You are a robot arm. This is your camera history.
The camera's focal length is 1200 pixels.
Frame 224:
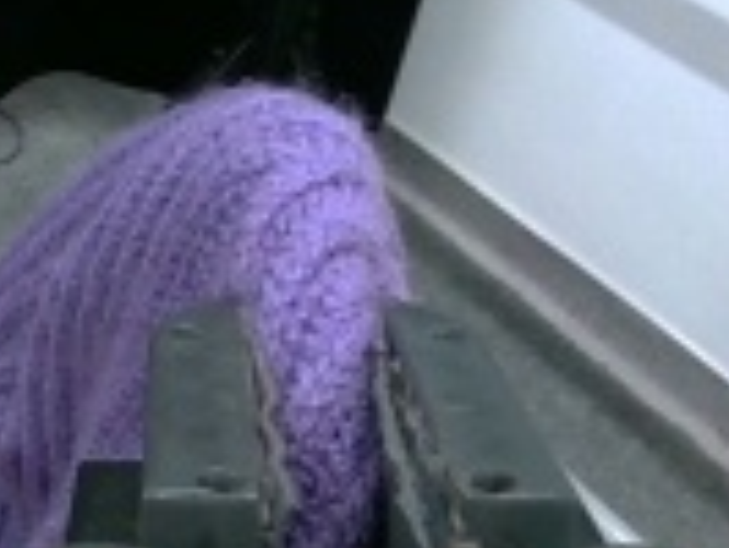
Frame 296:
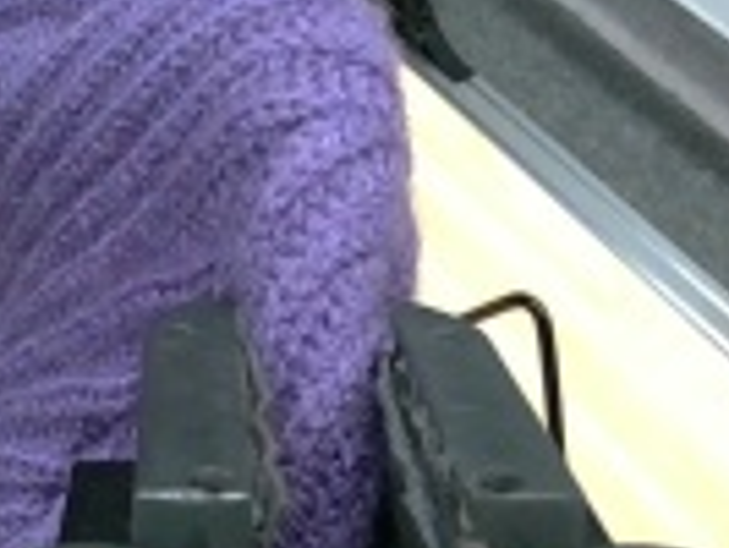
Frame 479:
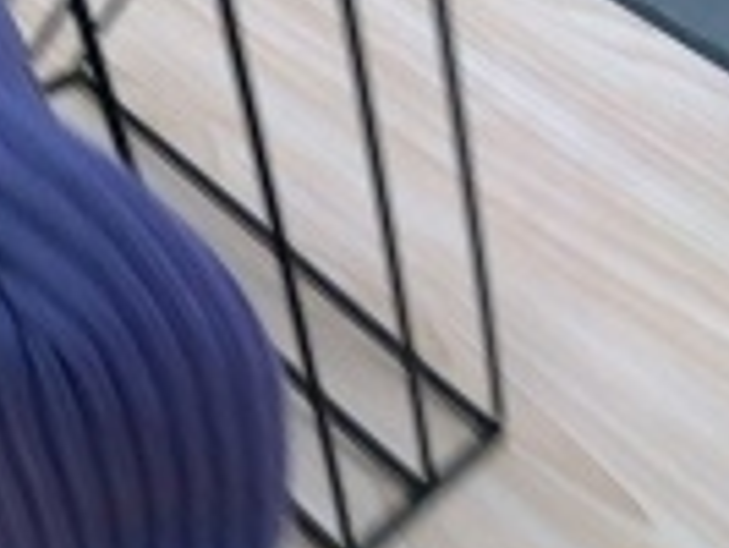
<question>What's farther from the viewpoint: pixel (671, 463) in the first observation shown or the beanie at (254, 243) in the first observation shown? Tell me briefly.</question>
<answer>I'd go with pixel (671, 463) in the first observation shown.</answer>
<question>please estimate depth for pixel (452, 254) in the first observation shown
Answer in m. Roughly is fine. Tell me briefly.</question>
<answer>About 1.9 m from the camera.</answer>
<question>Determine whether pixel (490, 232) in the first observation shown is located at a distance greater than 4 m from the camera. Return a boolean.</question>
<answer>false</answer>
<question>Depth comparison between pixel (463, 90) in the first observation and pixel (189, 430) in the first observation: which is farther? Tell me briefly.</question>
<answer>Farther: pixel (463, 90) in the first observation</answer>
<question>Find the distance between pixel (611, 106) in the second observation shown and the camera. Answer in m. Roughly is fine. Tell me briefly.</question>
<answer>Roughly 1.5 m from the viewpoint.</answer>
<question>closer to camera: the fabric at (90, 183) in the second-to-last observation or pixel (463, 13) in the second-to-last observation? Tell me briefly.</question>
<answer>The fabric at (90, 183) in the second-to-last observation is closer.</answer>
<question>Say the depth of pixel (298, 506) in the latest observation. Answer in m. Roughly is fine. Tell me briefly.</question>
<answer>I'd say 0.3 m.</answer>
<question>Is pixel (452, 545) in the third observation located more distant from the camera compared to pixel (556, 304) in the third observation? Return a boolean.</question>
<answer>false</answer>
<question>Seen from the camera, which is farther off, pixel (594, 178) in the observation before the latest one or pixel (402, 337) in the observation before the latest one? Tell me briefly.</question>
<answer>Looks like pixel (594, 178) in the observation before the latest one.</answer>
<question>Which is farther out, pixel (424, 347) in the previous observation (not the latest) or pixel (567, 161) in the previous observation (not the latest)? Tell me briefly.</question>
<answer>Pixel (567, 161) in the previous observation (not the latest) is farther.</answer>
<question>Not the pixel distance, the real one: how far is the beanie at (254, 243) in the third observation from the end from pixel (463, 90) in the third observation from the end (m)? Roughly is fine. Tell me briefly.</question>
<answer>approx 1.7 m</answer>
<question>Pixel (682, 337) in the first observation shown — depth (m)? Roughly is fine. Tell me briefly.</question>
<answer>1.6 m.</answer>
